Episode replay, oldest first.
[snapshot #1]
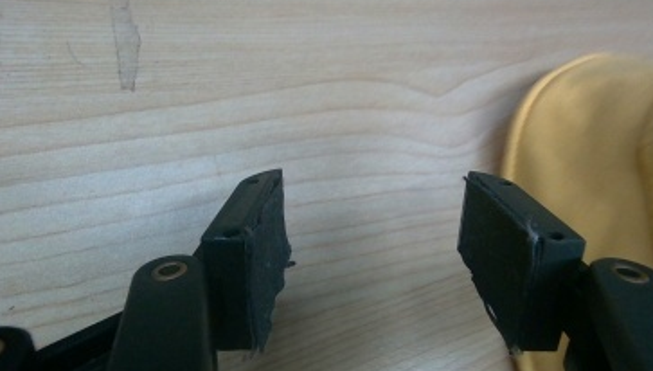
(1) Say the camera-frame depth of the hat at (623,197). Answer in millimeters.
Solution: I'd estimate 117 millimetres.
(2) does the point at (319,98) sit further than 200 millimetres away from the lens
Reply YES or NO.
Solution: NO
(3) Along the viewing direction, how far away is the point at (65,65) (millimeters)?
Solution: It's 143 millimetres away.
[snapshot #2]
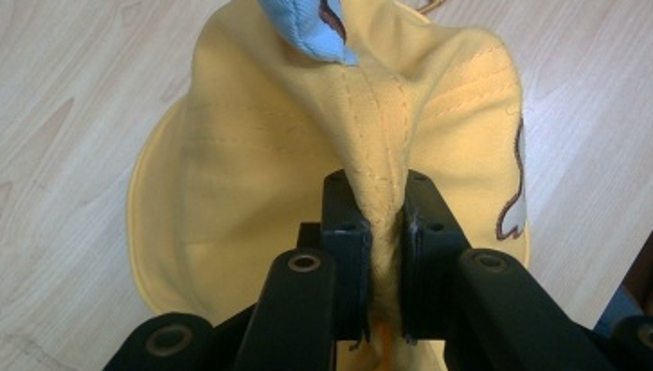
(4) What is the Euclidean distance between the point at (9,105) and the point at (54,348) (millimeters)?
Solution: That's roughly 173 millimetres.
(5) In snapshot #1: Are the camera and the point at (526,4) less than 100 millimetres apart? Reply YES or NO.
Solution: NO
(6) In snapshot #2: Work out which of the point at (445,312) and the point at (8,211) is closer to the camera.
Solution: The point at (445,312) is nearer.
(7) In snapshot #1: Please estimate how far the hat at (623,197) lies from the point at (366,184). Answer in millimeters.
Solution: Estimated: 82 millimetres.
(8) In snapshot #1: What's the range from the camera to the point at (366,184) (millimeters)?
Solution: 143 millimetres, roughly.
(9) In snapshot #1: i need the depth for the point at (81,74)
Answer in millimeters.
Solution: Depth: 143 millimetres.
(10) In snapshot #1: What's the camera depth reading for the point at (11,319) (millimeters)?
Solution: Looks like 108 millimetres.
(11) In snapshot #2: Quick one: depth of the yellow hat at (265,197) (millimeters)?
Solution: 136 millimetres or so.
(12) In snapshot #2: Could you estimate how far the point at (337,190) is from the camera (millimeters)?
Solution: Roughly 99 millimetres.
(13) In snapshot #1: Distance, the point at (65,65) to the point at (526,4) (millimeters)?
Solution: About 215 millimetres apart.
